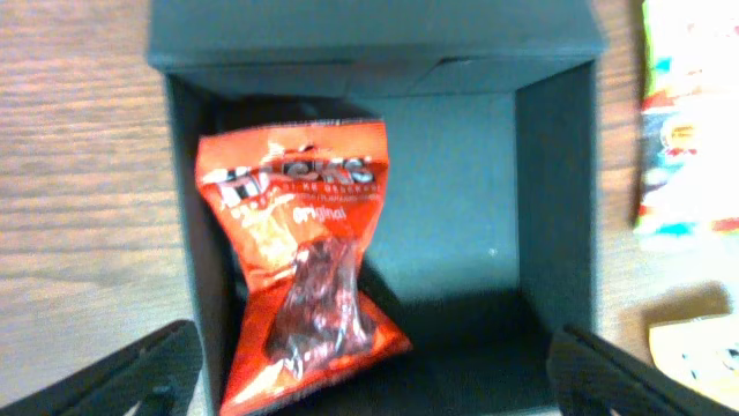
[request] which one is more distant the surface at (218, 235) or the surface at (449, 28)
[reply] The surface at (218, 235) is deeper.
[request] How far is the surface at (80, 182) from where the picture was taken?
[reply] About 8.6 in.
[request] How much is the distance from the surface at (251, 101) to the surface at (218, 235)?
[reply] About 3.1 in, straight-line.
